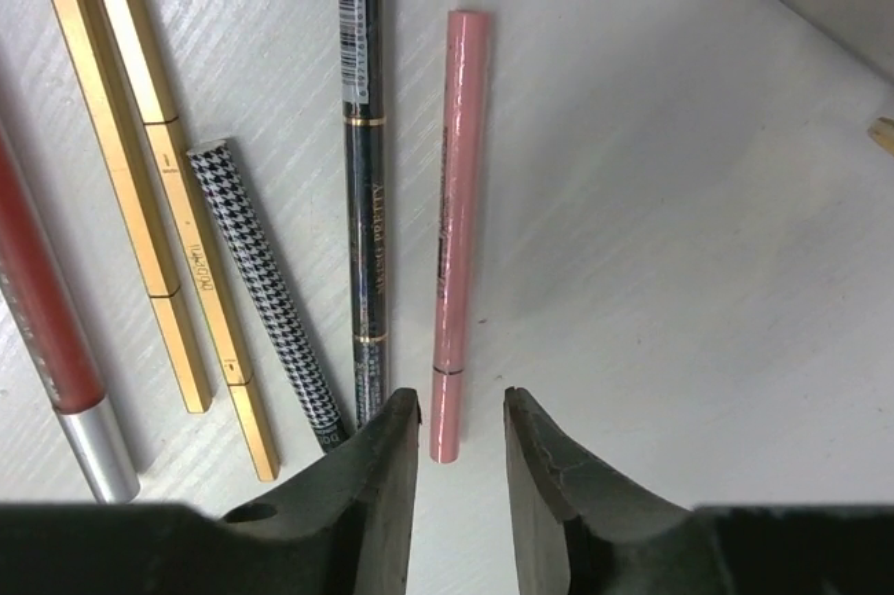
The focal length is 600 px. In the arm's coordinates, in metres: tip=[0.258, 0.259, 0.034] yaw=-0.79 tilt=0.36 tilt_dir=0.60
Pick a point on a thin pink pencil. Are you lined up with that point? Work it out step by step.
Thin pink pencil: at (466, 55)
Where the gripper would land: (455, 350)
Error right in the image ≈ 0.004 m
Error up in the image ≈ 0.076 m
Image right, in the arm's axes = (cos(yaw), sin(yaw)) = (cos(-0.79), sin(-0.79)) = (0.704, -0.710)
Image up, in the arm's axes = (-sin(yaw), cos(yaw)) = (0.710, 0.704)
Move = error right * image right + error up * image up = 0.004 * (0.704, -0.710) + 0.076 * (0.710, 0.704) = (0.057, 0.051) m
Target = tip + move = (0.258, 0.259) + (0.057, 0.051) = (0.315, 0.310) m
Distance to move = sqrt(0.057^2 + 0.051^2) = 0.076 m
Lined up (within 0.02 m)? 0.076 >= 0.02, so no
